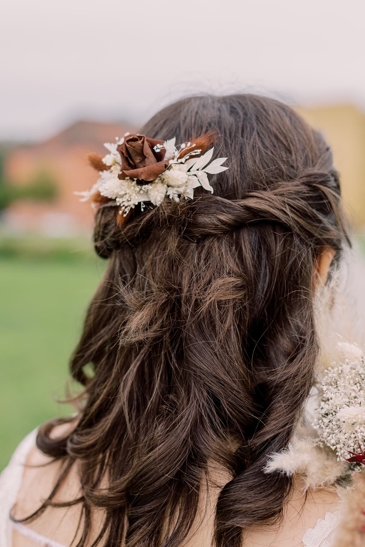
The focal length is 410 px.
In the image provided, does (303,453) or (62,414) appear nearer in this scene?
(303,453)

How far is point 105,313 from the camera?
118 cm

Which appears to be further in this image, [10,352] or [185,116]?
[10,352]

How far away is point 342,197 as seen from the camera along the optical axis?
1160 mm

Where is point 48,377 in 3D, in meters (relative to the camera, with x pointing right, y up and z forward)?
(-1.25, -0.97, 3.87)

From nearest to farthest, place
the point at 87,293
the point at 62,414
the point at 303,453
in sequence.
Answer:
the point at 303,453 → the point at 62,414 → the point at 87,293

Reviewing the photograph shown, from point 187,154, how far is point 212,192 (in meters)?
0.11

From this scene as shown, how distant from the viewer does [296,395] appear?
937 mm

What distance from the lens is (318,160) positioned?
1087 mm

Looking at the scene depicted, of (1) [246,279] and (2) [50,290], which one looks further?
(2) [50,290]

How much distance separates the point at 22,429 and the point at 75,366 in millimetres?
2094

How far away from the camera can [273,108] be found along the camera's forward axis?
109 cm

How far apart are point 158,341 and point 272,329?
0.93ft

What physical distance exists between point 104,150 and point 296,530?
124 centimetres

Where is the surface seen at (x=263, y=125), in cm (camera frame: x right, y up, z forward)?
(21, 38, 105)

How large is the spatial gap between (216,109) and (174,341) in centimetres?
60

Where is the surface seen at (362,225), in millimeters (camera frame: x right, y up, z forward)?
(2892, 771, 6648)

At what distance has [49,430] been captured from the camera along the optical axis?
4.15 ft

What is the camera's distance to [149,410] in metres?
1.01

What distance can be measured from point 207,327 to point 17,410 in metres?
2.89

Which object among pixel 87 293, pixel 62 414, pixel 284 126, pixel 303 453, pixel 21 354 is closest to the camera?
pixel 303 453

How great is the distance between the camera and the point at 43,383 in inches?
152

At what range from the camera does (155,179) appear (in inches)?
39.9
